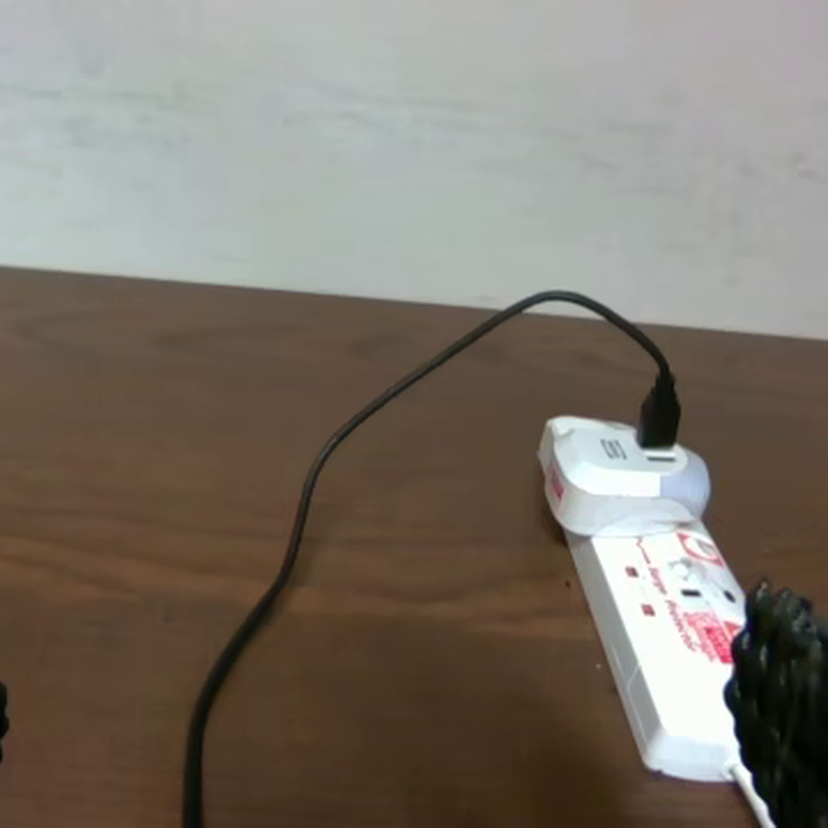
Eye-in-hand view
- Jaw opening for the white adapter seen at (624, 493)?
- To fit around the white adapter seen at (624, 493), the fingers should spread 5.9 cm.
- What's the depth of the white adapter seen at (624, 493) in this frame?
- Judging by eye, the white adapter seen at (624, 493) is 32.4 cm from the camera.
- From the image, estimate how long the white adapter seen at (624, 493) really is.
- Taking its longest dimension, the white adapter seen at (624, 493) measures about 15.0 cm.
